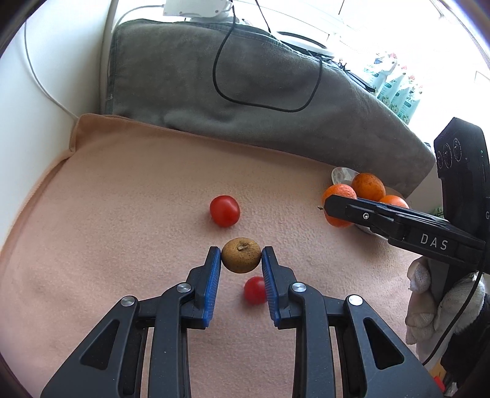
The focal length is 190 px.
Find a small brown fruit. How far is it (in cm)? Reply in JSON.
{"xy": [240, 254], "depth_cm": 11.3}
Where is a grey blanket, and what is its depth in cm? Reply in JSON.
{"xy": [160, 78], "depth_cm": 22.3}
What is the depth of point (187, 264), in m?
0.15
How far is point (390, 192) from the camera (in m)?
0.40
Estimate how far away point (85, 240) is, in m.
0.13
